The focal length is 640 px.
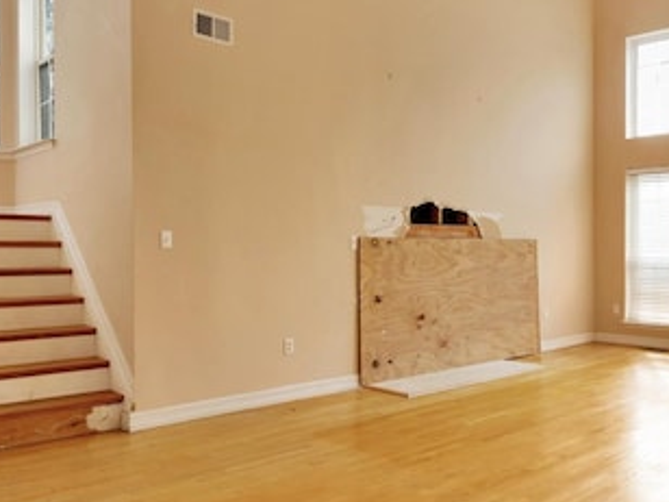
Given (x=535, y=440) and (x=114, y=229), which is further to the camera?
(x=114, y=229)

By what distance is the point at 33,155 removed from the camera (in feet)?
19.0

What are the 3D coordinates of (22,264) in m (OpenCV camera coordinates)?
(-2.18, 0.08, 5.14)

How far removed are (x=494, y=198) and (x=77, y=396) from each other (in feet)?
12.6

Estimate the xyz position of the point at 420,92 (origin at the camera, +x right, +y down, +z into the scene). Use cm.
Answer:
(77, -139, 553)

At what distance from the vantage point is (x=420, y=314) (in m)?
5.54

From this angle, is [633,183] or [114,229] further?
[633,183]

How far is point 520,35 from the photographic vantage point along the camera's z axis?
629 centimetres

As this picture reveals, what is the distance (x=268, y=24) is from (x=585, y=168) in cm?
412

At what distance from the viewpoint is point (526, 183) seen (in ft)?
21.0

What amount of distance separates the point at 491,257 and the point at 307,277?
2063mm

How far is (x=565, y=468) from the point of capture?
3096 mm

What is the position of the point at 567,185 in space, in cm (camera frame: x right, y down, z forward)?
(261, -73, 680)

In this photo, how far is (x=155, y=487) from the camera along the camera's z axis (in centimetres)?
322

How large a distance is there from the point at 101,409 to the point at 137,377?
0.89 ft

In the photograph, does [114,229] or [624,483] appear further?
[114,229]

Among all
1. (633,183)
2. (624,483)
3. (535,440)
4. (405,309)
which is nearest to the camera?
(624,483)

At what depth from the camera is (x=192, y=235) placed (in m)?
4.40

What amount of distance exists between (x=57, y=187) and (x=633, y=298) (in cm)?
569

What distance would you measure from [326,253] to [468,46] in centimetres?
250

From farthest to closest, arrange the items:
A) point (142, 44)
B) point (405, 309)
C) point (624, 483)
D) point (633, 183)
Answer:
point (633, 183) > point (405, 309) > point (142, 44) > point (624, 483)

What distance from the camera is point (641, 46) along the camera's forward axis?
22.2 feet

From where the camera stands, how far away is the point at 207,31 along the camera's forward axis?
4435 millimetres
